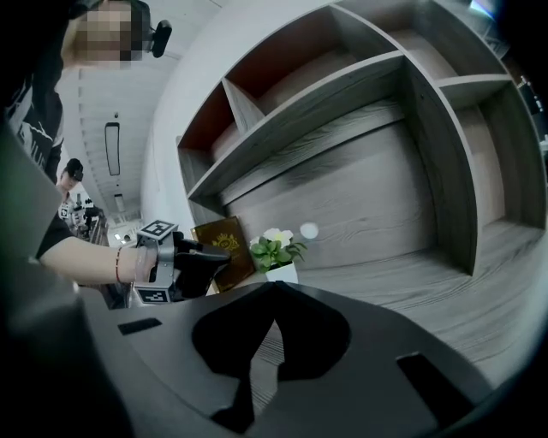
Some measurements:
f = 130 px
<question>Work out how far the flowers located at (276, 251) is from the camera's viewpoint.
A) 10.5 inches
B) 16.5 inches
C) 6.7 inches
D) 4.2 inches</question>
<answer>A</answer>
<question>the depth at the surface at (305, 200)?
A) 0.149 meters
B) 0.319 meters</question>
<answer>B</answer>
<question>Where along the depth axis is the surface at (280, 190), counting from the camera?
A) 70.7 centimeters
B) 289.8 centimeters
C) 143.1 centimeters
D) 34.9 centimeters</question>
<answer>D</answer>
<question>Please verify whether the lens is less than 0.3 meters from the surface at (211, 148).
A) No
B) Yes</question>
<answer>A</answer>
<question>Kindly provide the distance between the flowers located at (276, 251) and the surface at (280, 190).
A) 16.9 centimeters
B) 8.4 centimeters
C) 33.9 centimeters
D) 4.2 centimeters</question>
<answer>A</answer>
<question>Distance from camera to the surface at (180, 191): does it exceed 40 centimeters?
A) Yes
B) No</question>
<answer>A</answer>
